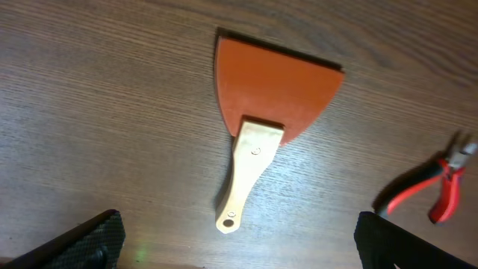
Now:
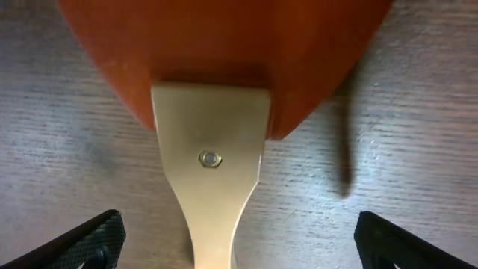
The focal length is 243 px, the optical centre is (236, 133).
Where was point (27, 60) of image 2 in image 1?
[179, 97]
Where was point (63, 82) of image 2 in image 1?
[191, 109]
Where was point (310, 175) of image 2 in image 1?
[286, 163]
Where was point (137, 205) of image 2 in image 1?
[197, 171]
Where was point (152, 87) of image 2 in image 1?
[245, 121]
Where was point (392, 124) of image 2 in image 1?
[321, 145]
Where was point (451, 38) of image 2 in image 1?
[342, 118]
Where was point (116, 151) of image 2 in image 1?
[201, 142]
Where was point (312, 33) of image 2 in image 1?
[300, 112]
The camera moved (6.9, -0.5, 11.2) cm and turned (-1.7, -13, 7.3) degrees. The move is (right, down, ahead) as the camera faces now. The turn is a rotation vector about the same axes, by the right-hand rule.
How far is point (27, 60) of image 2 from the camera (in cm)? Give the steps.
Match in image 1: (179, 97)
Lens distortion: small
With the camera's turn undone = (179, 97) rotated by (1.7, 13, -7.3) degrees = (230, 95)
Parallax in x = 230 - 27 = 203 px
Pixels from centre = 230 - 236 = -6 px
Depth = (focal length × move right - pixels from centre × move ahead) / parallax = (243 × 6.9 - (-6) × 11.2) / 203 = (1676.7 - (-67.2)) / 203 = 1743.9 / 203 = 8.6 cm
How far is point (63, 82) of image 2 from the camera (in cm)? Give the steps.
Match in image 1: (191, 109)
Lens distortion: small
With the camera's turn undone = (191, 109) rotated by (1.7, 13, -7.3) degrees = (243, 105)
Parallax in x = 243 - 63 = 180 px
Pixels from centre = 243 - 236 = 7 px
Depth = (focal length × move right - pixels from centre × move ahead) / parallax = (243 × 6.9 - 7 × 11.2) / 180 = (1676.7 - 78.4) / 180 = 1598.3 / 180 = 8.9 cm
